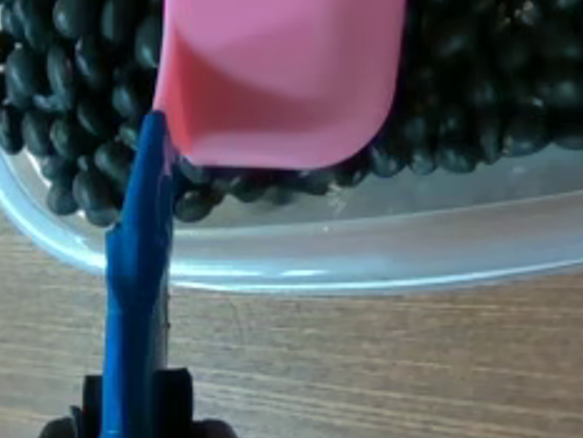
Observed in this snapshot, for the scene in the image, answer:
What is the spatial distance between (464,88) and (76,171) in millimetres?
80

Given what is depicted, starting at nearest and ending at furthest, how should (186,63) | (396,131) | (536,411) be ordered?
(186,63)
(396,131)
(536,411)

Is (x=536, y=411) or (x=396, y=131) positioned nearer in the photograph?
(x=396, y=131)

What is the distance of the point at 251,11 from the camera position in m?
0.132

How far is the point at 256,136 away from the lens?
137 millimetres

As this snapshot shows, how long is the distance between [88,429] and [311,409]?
0.514ft

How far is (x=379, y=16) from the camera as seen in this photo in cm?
13.8

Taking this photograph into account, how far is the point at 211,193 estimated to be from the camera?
0.164m

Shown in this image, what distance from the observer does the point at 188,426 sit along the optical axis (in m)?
0.088

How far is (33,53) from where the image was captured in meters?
0.157

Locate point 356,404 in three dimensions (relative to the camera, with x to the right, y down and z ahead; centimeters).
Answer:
(1.6, 5.0, 23.2)

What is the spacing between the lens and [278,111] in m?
0.137

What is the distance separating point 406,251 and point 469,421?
0.091 m

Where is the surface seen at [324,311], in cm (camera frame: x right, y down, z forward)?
(0.8, 2.5, 23.0)

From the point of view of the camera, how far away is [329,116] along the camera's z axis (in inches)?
5.46

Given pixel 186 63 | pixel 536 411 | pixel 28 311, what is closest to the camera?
pixel 186 63

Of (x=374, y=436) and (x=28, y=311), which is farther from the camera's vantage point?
(x=28, y=311)

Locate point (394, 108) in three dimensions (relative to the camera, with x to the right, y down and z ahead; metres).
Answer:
(0.020, -0.023, 0.172)

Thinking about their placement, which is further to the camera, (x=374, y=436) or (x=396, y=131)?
(x=374, y=436)

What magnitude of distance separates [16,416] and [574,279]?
0.190 meters

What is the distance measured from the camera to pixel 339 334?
23.0 centimetres

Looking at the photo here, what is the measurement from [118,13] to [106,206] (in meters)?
0.038

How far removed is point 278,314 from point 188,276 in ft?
0.243
